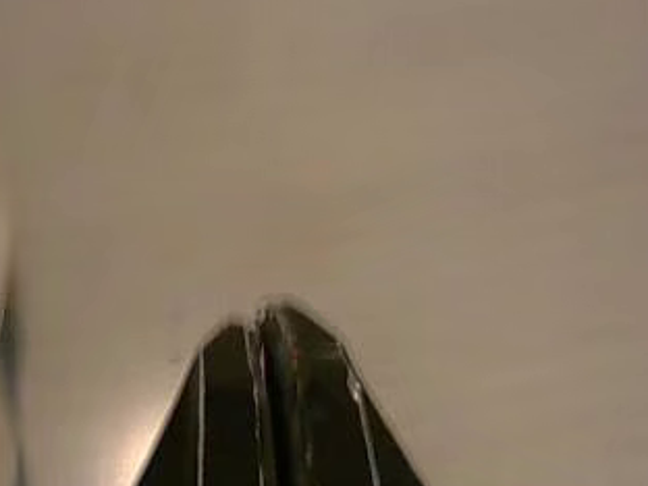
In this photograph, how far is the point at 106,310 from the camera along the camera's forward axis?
2.597 ft

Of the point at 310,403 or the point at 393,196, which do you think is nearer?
the point at 310,403

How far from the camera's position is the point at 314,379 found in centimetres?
8.5

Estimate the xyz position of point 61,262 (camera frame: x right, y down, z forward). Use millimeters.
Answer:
(-257, 19, 802)

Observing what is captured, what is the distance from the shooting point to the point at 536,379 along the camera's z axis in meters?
0.84

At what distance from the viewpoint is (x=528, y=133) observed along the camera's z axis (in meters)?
0.95

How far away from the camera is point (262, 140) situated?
890mm

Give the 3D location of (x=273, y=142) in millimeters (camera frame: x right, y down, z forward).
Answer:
(-55, -106, 890)

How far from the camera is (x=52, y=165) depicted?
2.755 feet

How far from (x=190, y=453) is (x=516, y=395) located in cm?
78.7

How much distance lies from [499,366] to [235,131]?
0.35 m

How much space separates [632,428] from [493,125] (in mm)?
337

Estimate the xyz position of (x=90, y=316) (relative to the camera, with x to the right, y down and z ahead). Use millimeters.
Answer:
(-224, 70, 787)

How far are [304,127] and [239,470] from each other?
2.753 ft

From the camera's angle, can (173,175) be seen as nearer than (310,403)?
No

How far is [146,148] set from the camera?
86.3 centimetres

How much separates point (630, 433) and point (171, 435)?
83.5 centimetres

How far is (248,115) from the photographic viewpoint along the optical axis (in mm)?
899

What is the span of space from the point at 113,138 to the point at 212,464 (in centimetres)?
82.4

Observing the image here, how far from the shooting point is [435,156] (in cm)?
91.6
